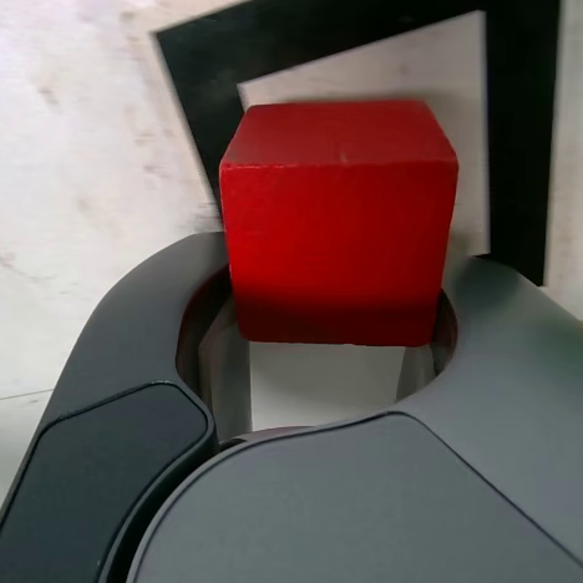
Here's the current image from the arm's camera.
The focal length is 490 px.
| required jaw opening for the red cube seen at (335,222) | 4 cm |
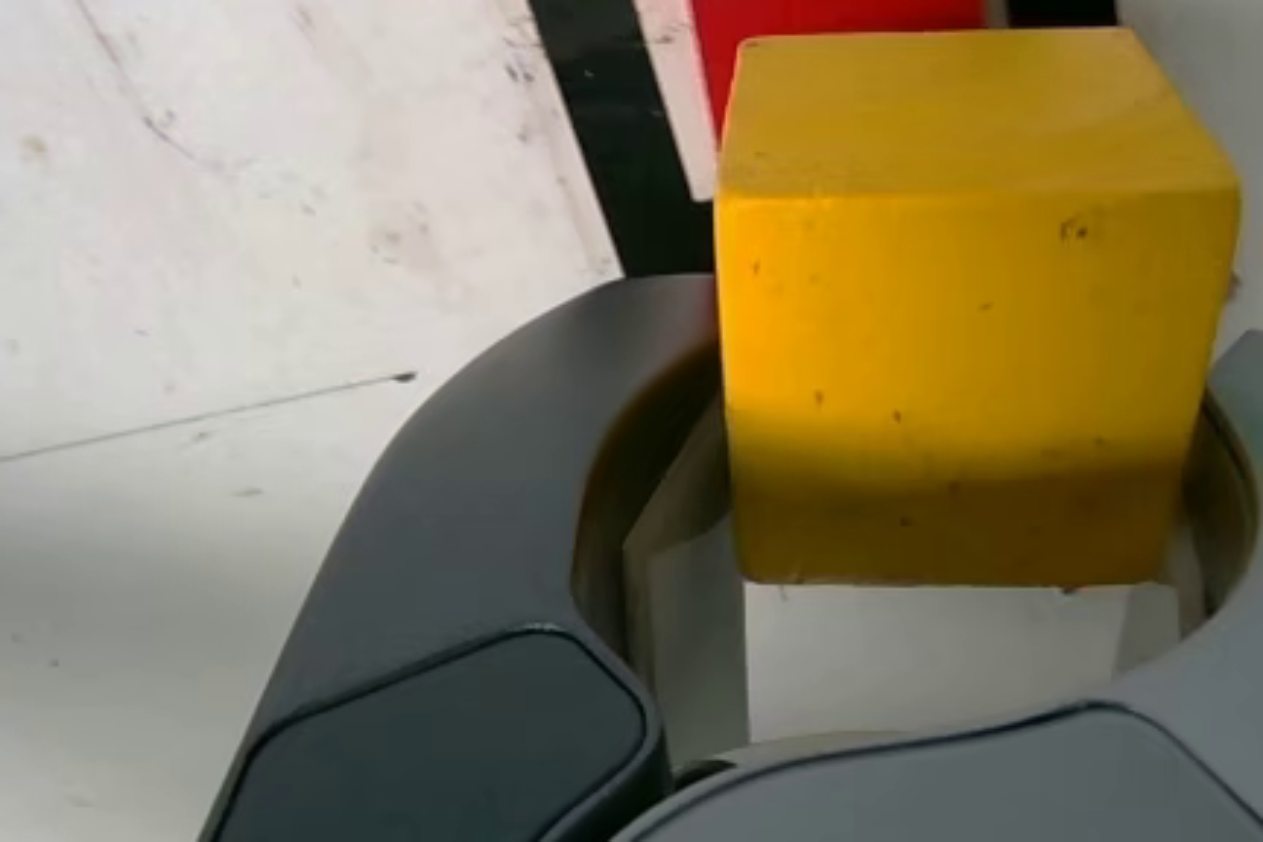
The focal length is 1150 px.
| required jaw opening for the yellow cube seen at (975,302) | 4 cm |
